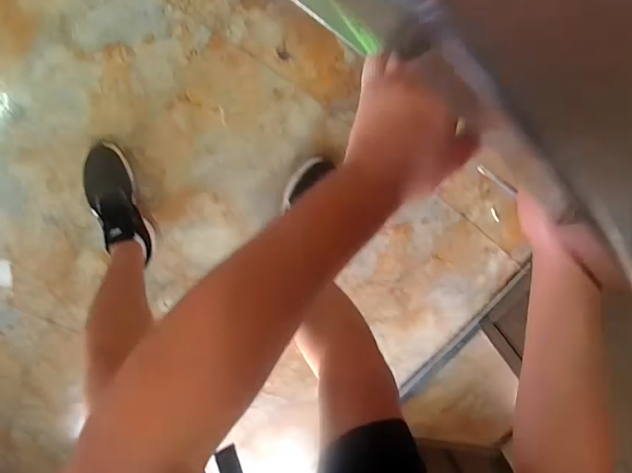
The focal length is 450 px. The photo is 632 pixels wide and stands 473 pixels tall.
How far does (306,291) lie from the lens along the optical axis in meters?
0.293

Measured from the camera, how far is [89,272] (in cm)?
95.7

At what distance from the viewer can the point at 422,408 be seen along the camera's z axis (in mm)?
1806

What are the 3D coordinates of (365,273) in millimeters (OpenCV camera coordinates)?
(132, 97, 1194)

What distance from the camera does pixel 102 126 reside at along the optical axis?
78.9 cm

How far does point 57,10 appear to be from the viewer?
659mm

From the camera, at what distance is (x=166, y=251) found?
95.1 centimetres

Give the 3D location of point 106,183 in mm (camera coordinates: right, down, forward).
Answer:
(-412, -105, 811)

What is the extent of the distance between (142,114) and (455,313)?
3.674ft

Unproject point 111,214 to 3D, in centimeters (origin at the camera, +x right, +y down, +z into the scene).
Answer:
(-40.1, -4.6, 82.0)

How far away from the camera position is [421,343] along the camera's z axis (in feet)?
4.628

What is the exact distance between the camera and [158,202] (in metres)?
0.901

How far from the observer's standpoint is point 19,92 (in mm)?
702
